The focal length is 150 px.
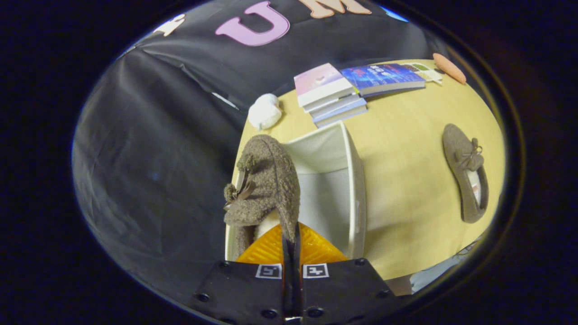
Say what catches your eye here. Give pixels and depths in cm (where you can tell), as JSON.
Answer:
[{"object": "table", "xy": [407, 203], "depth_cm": 22.6}, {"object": "open storage box", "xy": [356, 180]}]

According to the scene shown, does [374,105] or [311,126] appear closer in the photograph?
[374,105]

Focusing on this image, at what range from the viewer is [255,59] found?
0.525 metres

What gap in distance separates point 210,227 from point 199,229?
0.059m

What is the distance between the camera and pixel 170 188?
17.53 inches

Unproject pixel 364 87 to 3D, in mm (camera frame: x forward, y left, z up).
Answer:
(306, -190, 247)

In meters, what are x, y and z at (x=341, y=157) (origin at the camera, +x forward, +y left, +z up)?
(0.267, -0.091, 0.024)

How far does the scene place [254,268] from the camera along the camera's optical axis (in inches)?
2.48

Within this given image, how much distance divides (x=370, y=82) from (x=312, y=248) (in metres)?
0.453

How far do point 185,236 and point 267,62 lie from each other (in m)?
0.999

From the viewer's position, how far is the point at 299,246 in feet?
0.317

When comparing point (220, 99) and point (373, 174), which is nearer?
point (373, 174)

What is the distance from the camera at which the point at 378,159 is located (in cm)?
29.9

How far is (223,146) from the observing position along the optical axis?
0.738m

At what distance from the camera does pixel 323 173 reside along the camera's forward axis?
0.342 metres

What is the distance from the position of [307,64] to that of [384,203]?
748 millimetres

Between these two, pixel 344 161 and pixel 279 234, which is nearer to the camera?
pixel 279 234

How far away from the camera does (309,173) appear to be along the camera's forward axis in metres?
0.358
